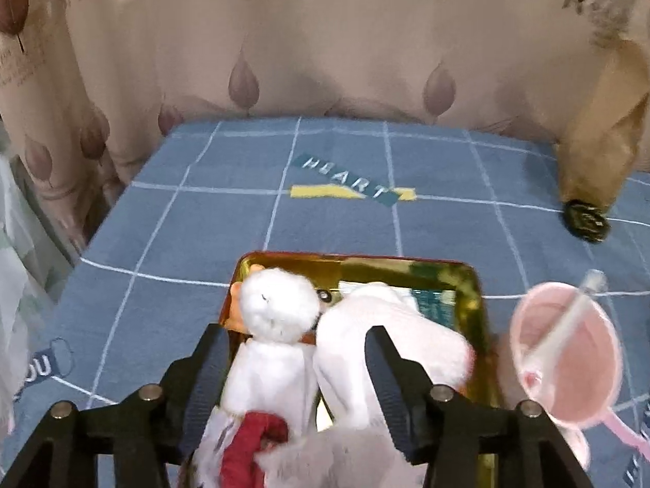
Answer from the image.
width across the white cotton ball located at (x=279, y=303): 0.045 m.
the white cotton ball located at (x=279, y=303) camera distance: 0.166 m.
